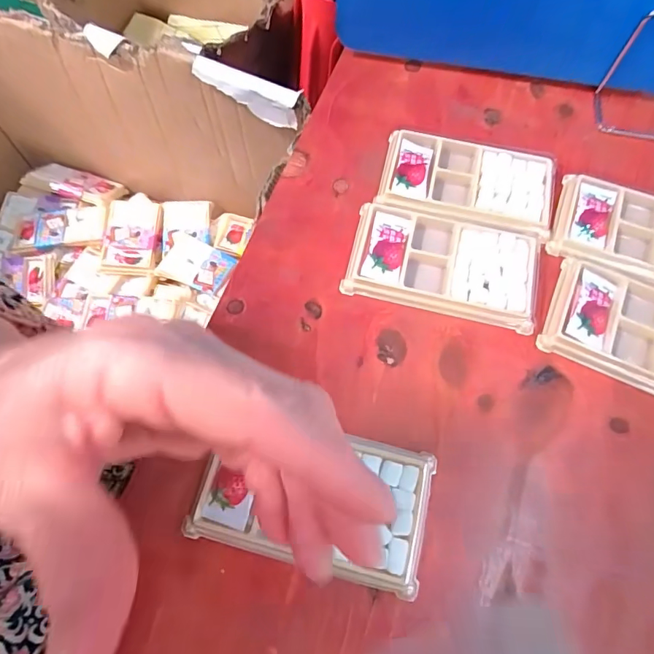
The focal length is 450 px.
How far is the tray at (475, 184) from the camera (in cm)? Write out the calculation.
Endpoints: (384, 164), (552, 199)
Physical size ~ 13.8 cm
Apparent size = sqrt((552 - 384)**2 + (199 - 164)**2) = 172 px
Distance = focal length * physical size / apparent size = 450 * 13.8 / 172 = 36.1 cm
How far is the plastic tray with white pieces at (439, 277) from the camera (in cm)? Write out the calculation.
Endpoints: (353, 245), (534, 287)
Physical size ~ 13.9 cm
Apparent size = sqrt((534 - 353)**2 + (287 - 245)**2) = 186 px
Distance = focal length * physical size / apparent size = 450 * 13.9 / 186 = 33.6 cm
